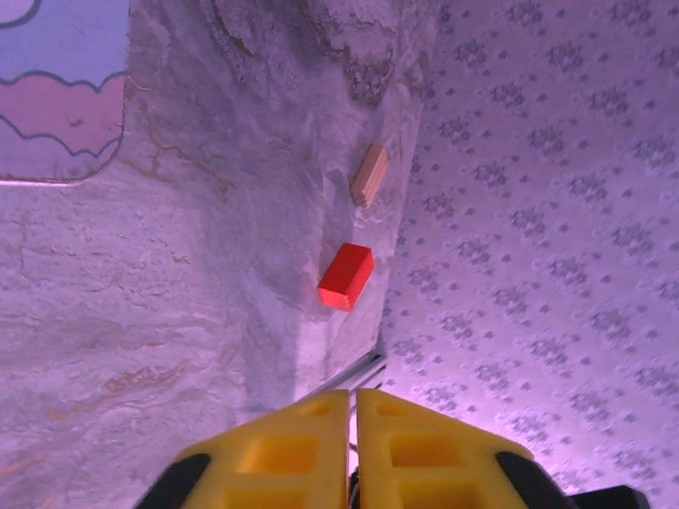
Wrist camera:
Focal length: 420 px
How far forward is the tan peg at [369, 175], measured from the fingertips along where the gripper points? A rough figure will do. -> 13 in
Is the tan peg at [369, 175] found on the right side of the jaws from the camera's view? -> yes
